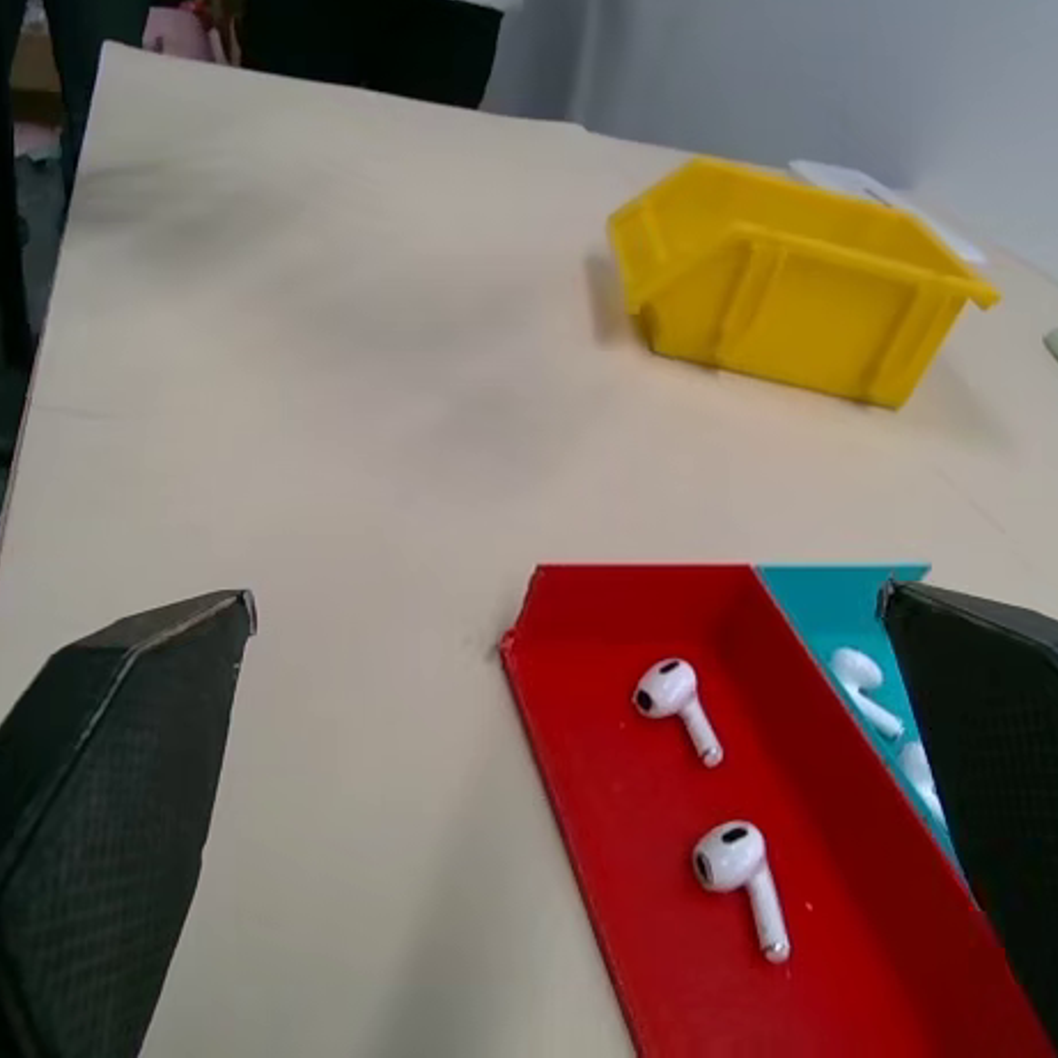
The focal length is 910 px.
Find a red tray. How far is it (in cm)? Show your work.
Location: (708, 790)
Endpoints: (578, 887), (892, 779)
Span in pixels = √((892 - 578)² + (887 - 779)²) = 332 px
Real span ≈ 8.3 cm
Distance from the camera = focal length · real span / span in pixels = 910 · 8.3 / 332 = 22.8 cm
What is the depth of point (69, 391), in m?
0.34
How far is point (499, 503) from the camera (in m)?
0.35
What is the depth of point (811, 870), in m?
0.23
